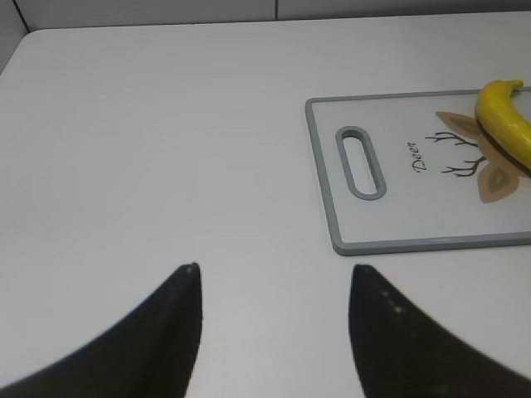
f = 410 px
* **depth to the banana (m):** 0.452
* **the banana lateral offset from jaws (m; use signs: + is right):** 0.253
